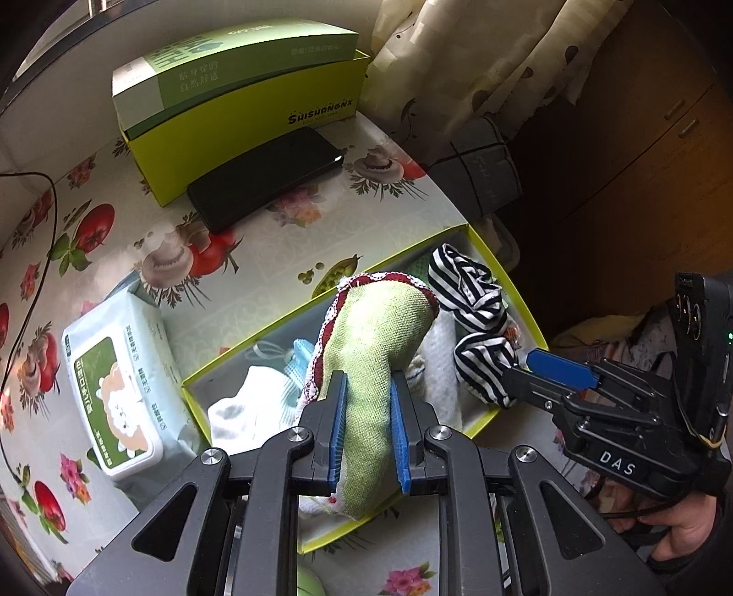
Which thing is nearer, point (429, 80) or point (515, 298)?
point (515, 298)

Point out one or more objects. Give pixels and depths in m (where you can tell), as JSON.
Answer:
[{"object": "black cable", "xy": [50, 254]}, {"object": "yellow-green box", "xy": [252, 169], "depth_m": 0.250}, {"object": "tall yellow carton", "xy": [247, 118], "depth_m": 0.217}]

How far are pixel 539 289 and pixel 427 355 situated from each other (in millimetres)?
939

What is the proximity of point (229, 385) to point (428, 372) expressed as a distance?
0.145 meters

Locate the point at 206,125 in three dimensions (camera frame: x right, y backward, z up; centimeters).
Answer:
(-14.5, -18.8, 16.7)

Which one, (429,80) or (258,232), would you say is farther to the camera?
(429,80)

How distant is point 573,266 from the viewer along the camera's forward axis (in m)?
0.750

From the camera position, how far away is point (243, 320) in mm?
216

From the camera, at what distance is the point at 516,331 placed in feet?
0.764

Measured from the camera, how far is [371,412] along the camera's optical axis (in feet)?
0.348

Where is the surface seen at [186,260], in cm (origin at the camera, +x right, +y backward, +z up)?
(-16.3, -21.9, 4.3)

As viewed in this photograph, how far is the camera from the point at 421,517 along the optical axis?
0.643ft

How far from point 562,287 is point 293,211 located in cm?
95.5

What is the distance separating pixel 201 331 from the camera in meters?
0.206

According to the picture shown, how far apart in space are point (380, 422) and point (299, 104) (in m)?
0.312

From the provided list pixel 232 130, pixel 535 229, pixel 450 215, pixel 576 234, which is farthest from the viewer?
pixel 535 229

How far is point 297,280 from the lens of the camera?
0.774ft

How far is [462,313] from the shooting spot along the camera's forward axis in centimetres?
22.4
